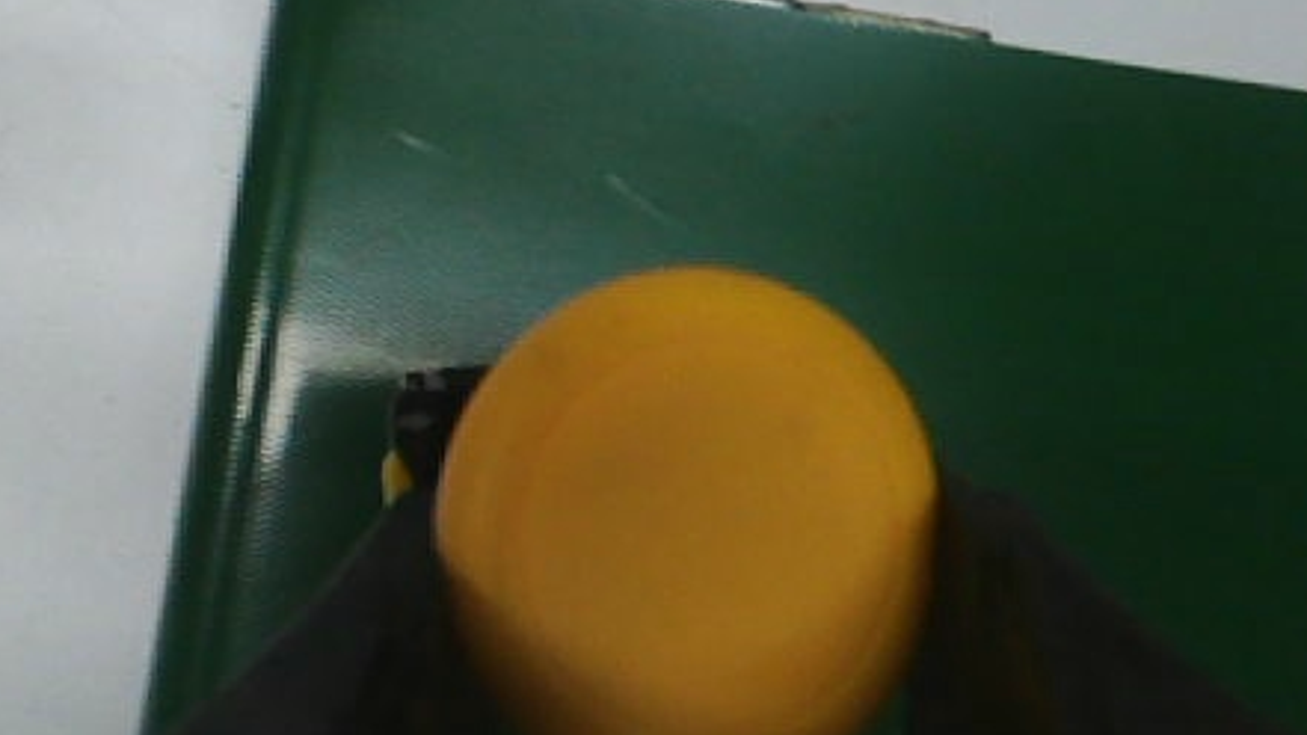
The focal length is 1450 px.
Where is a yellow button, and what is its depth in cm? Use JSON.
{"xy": [692, 490], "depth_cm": 10.9}
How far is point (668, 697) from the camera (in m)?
0.11
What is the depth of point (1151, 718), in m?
0.08
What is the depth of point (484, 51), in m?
0.22
